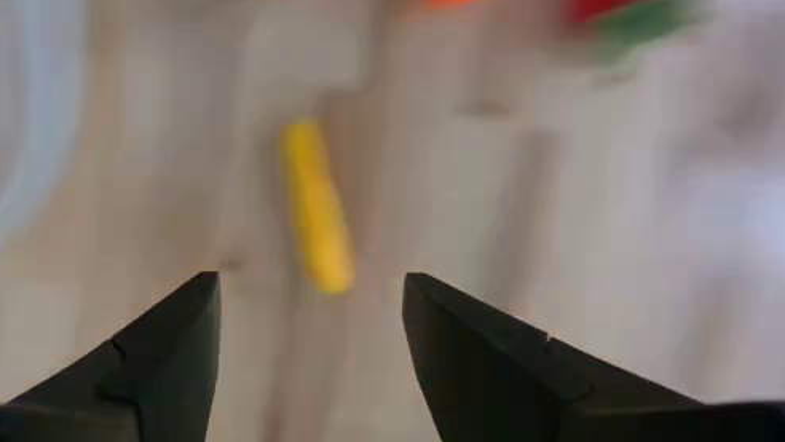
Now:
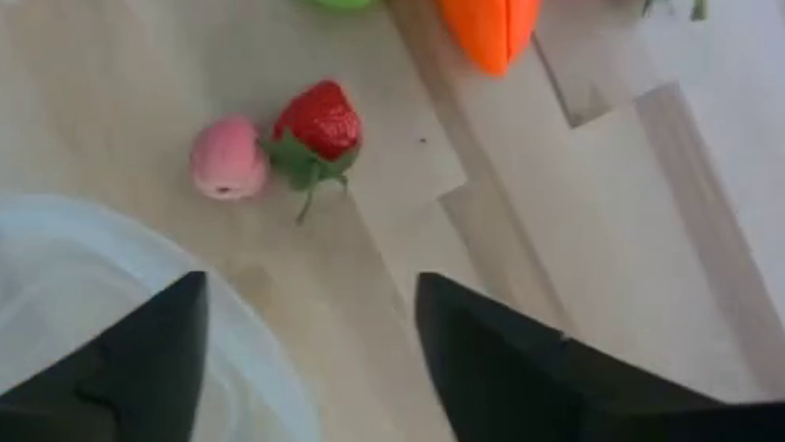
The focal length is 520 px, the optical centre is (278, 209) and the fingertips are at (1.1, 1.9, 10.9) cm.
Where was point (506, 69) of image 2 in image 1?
[447, 7]
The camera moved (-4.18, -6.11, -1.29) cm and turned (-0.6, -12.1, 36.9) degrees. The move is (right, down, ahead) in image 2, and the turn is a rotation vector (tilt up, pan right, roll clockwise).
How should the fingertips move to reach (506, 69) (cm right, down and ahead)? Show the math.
In image 1: (447, 7)
Lens distortion: small
With the camera's turn undone = (447, 7) rotated by (0.6, 12.1, -36.9) degrees = (397, -113)
Parallax in y = -113 − 69 = -182 px
Pixels from centre = -113 − 209 = -322 px
Depth = (focal length × move down − pixels from centre × move ahead) ÷ parallax = (520 × (-6.11) − (-322) × (-1.29)) ÷ (-182) = (-3177.2 − 415.38) ÷ (-182) = -3592.58 ÷ (-182) = 19.7 cm
Right of the camera = (x − centre x) × depth ÷ focal length = (506 − 278) × 19.7 ÷ 520 = 8.6 cm
Down from the camera = (y − centre y) × depth ÷ focal length = (69 − 209) × 19.7 ÷ 520 = -5.3 cm
Offset = (right, down, depth) − fingertips = (8.6, -5.3, 19.7) − (1.1, 1.9, 10.9) = (7.5, -7.2, 8.8) cm
Between the fingers? no
